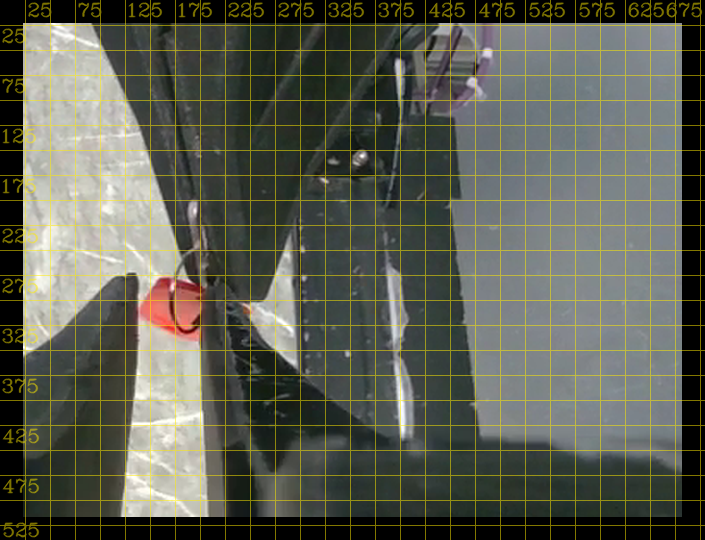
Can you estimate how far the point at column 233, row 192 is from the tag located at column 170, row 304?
1.7 in
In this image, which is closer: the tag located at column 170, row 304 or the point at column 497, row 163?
the tag located at column 170, row 304
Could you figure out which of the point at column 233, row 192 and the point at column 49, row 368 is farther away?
the point at column 233, row 192
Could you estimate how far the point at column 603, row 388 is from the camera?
22.5 in
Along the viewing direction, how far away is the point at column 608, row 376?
22.6 in
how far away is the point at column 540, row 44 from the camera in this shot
24.7 in
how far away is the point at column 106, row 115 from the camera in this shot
20.7 in
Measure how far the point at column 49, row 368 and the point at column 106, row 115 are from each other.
18.6 in
